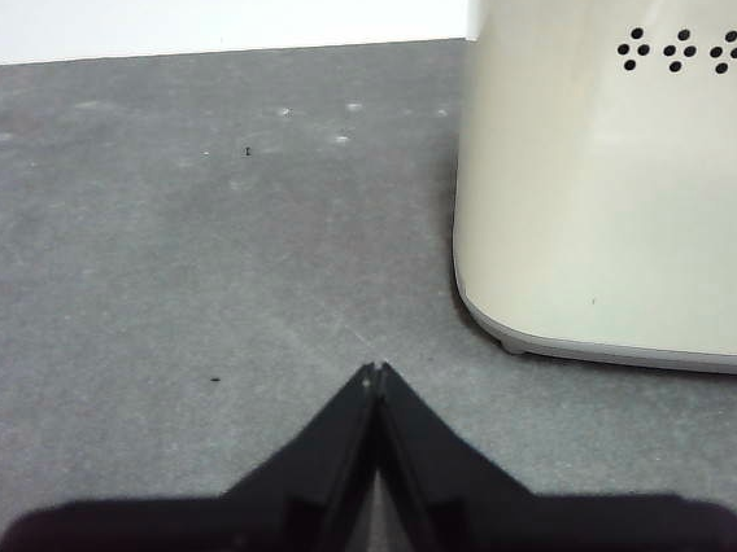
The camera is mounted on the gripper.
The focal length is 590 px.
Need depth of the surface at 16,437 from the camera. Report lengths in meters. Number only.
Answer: 0.257
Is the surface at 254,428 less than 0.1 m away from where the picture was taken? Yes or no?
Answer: No.
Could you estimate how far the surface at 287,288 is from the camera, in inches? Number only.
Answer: 13.1
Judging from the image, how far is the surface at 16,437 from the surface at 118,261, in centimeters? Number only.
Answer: 12.9
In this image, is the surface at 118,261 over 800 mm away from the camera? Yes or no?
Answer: No.
